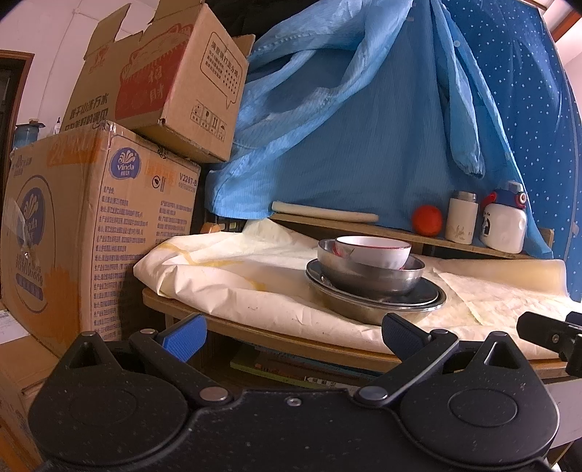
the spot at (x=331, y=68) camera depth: 44.1 cm
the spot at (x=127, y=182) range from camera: 25.4 cm
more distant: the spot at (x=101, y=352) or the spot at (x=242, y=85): The spot at (x=242, y=85)
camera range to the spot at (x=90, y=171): 21.0 cm
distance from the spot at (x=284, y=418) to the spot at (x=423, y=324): 24.9 cm
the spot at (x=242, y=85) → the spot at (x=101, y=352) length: 44.6 cm
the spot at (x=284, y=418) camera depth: 5.2 cm
